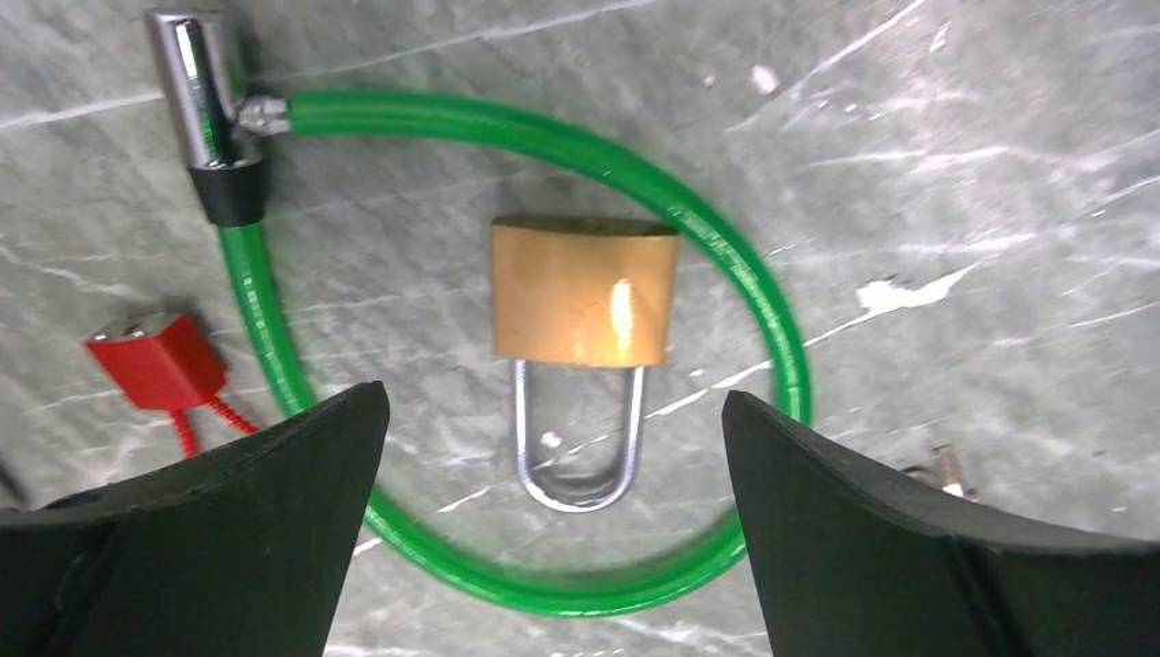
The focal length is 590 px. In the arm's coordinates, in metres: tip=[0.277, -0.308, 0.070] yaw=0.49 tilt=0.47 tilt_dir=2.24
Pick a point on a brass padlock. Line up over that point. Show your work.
Brass padlock: pixel (582, 267)
Spot straight below the gripper: (571, 335)
Offset right in the picture: about 0.003 m
Offset up in the picture: about 0.022 m
Picture right, in the arm's axes = (cos(yaw), sin(yaw)) = (cos(0.49), sin(0.49)) = (0.882, 0.471)
Picture up, in the arm's axes = (-sin(yaw), cos(yaw)) = (-0.471, 0.882)
Move = offset right * picture right + offset up * picture up = 0.003 * (0.882, 0.471) + 0.022 * (-0.471, 0.882) = (-0.008, 0.021) m
Goal = tip + move = (0.277, -0.308) + (-0.008, 0.021) = (0.269, -0.287) m
Length of the move = sqrt((-0.008)^2 + 0.021^2) = 0.022 m
Lined up already (within 0.02 m)? 0.022 >= 0.02, so no
